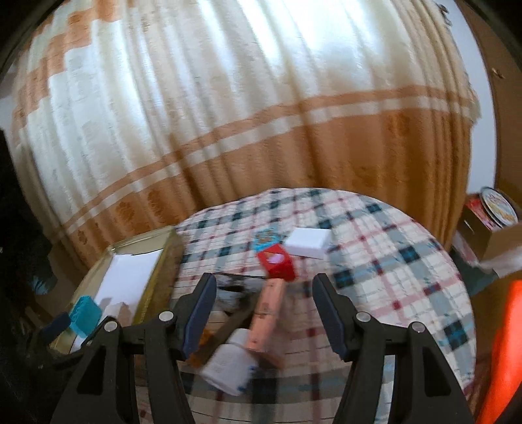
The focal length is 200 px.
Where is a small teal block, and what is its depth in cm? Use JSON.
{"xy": [267, 237], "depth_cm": 26.2}
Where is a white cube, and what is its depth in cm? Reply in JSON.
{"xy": [305, 242], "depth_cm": 24.4}
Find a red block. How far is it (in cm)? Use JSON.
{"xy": [274, 258], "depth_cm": 22.3}
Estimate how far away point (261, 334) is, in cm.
13.2
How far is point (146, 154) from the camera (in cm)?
53.7
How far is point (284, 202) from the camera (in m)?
0.387
